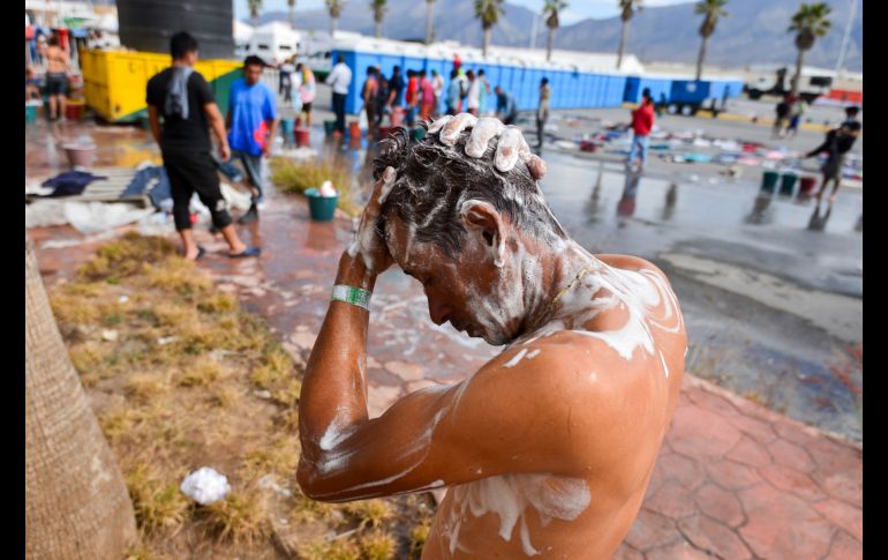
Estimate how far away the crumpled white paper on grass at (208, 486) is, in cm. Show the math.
Edges: (179, 486), (231, 486)
Actual size ≈ 25.1 cm
Size in the image = 231 − 179 = 52 px
Focal length ≈ 580 px
Depth = focal length × actual size / size in the image = 580 × 25.1 / 52 = 280.0 cm
